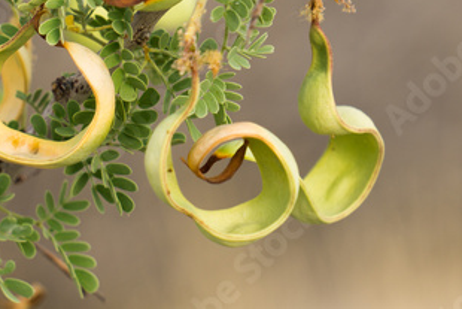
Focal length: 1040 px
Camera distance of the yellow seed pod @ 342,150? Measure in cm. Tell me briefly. 27.0 centimetres from the camera.
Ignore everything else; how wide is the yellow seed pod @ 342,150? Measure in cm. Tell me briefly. Close to 1.4 centimetres.
